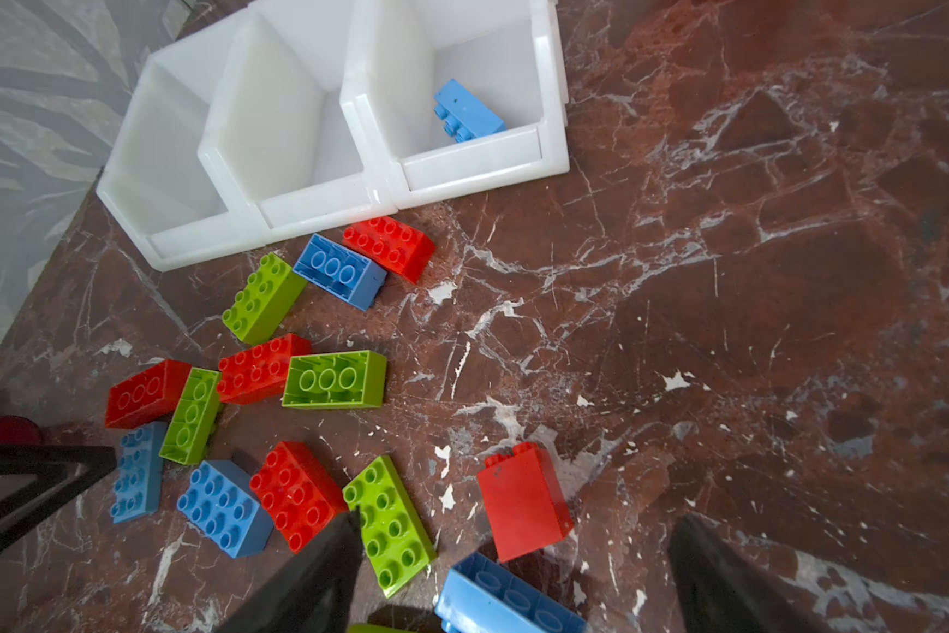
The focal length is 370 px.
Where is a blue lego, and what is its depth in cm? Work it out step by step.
Location: (471, 120)
Opposite edges: (450, 135), (479, 101)
Span in pixels = sqrt((479 - 450)^2 + (135 - 101)^2) = 45 px
Actual span: about 2.9 cm
Distance from the camera = focal length * actual span / span in pixels = 370 * 2.9 / 45 = 23.8 cm
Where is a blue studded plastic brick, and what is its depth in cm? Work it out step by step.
Location: (220, 503)
Opposite edges: (193, 472), (266, 542)
Span in pixels = sqrt((266 - 193)^2 + (542 - 472)^2) = 101 px
Actual span: about 7.0 cm
Distance from the camera = focal length * actual span / span in pixels = 370 * 7.0 / 101 = 25.6 cm
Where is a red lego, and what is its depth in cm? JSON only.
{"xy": [525, 505], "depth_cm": 17.2}
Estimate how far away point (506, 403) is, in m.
0.221
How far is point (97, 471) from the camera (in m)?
0.248
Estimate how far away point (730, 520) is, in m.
0.172
